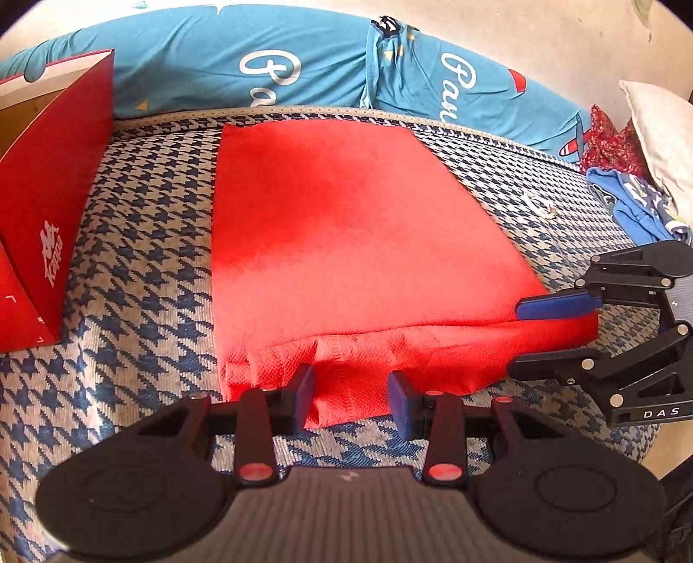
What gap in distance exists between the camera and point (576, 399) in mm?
187

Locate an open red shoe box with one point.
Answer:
(52, 195)

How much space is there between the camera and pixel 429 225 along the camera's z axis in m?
0.256

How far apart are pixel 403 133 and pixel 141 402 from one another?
0.378 meters

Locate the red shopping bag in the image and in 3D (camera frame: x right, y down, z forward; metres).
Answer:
(347, 225), at (-0.002, -0.055, 0.232)

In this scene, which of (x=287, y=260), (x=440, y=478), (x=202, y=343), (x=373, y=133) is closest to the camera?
(x=440, y=478)

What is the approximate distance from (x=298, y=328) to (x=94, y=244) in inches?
6.62

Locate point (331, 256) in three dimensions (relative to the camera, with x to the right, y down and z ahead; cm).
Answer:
(-1.2, -2.9, 20.9)

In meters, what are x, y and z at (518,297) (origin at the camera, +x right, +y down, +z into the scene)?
(0.126, -0.003, 0.219)

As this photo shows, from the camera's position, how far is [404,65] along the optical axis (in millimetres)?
396

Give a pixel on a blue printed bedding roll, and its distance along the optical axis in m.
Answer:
[195,56], 0.291 m

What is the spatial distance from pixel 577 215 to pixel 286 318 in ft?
1.660

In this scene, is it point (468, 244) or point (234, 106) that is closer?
point (468, 244)

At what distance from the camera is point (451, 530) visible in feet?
0.135

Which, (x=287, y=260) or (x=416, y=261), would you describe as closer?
(x=287, y=260)

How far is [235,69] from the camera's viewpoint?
12.79 inches

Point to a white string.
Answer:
(539, 206)

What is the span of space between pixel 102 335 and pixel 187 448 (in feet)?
0.414

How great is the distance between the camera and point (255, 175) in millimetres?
252

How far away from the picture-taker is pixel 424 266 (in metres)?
0.221

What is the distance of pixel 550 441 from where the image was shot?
0.205 feet

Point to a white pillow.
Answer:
(663, 139)
